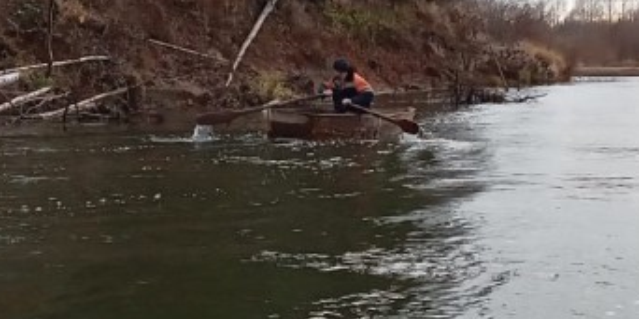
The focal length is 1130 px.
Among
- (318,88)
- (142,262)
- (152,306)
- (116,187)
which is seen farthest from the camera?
(318,88)

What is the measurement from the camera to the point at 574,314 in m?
8.19

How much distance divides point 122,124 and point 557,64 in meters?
40.1

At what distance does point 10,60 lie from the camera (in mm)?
27126

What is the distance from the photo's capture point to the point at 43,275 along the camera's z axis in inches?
359

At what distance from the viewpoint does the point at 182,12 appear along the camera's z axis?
36.4 m

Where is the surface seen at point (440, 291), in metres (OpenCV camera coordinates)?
(0.94, 1.04, 8.83)

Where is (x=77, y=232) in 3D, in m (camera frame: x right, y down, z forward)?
(-2.41, 0.73, 11.18)

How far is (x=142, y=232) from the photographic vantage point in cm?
1127

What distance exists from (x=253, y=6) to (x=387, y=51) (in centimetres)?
719

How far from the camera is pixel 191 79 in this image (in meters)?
32.4

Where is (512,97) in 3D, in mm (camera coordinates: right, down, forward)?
(6802, -2156, 40354)

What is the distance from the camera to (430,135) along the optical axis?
77.2 ft

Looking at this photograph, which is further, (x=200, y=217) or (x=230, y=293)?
(x=200, y=217)

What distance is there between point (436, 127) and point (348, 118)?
17.2ft

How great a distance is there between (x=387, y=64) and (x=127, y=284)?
3589 centimetres

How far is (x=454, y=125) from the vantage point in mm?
26650

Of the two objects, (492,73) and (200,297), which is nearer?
(200,297)

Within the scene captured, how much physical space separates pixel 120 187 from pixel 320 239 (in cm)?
440

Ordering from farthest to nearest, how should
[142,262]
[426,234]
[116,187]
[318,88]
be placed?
[318,88]
[116,187]
[426,234]
[142,262]

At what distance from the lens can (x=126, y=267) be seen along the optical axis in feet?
31.1

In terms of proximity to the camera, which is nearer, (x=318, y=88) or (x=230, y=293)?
(x=230, y=293)

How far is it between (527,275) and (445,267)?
0.70 meters
